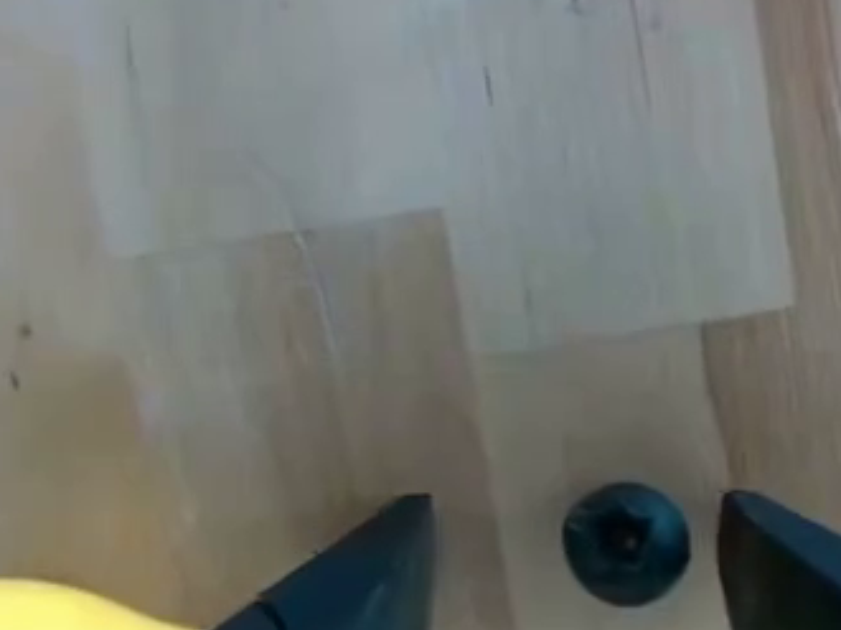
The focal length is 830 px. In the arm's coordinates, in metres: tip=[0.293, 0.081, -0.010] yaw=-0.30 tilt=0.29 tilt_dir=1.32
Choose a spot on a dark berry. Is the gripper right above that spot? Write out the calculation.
Dark berry: at (626, 547)
Spot straight below the gripper: (595, 539)
Offset right in the picture: about 0.003 m
Offset up in the picture: about -0.001 m
Picture right, in the arm's axes = (cos(yaw), sin(yaw)) = (cos(-0.30), sin(-0.30)) = (0.955, -0.296)
Picture up, in the arm's axes = (-sin(yaw), cos(yaw)) = (0.296, 0.955)
Move = offset right * picture right + offset up * picture up = 0.003 * (0.955, -0.296) + (-0.001) * (0.296, 0.955) = (0.003, -0.002) m
Goal = tip + move = (0.293, 0.081) + (0.003, -0.002) = (0.296, 0.079) m
Distance to move = sqrt(0.003^2 + (-0.002)^2) = 0.004 m
Lined up (within 0.02 m)? 0.004 < 0.02, so yes
